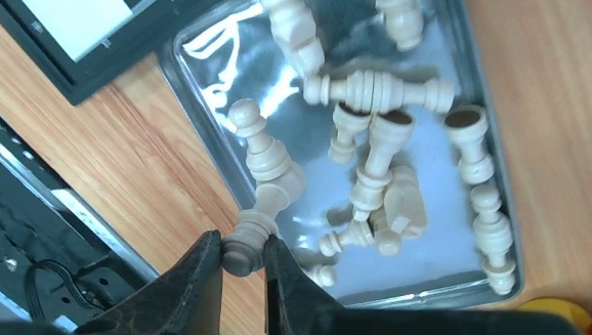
Relative to the camera, the point at (83, 154) sits at a depth of 22.8cm.
Given the point at (445, 204) and the point at (186, 24), the farther one from the lens is the point at (445, 204).
Between the point at (43, 135) and the point at (306, 90), the more distant from the lens is the point at (43, 135).
The point at (43, 135) and the point at (306, 90) are 14.5cm apart.
In camera coordinates, the point at (339, 34) has a depth of 18.2cm.
distance from the point at (83, 154) to the point at (339, 39) is roughly 14.6cm
The point at (339, 39) is at a depth of 18.3cm.
Going straight from the point at (186, 24) to the point at (445, 204) covers 14.8cm.
